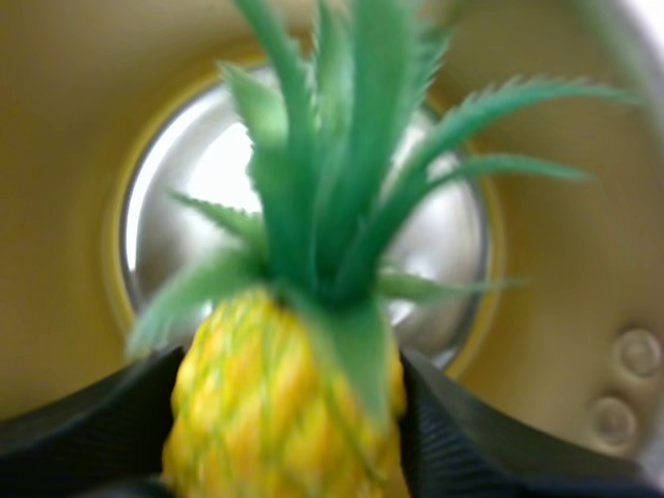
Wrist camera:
- Could you tell me how far apart the surface at column 132, row 382 and the surface at column 119, row 415 really are?
- about 0.3 inches
- the depth at the surface at column 119, row 415?
- about 3.3 inches
- what depth is the surface at column 132, row 382 at
- about 3.5 inches
- Estimate depth: the surface at column 109, row 404.
- about 3.2 inches
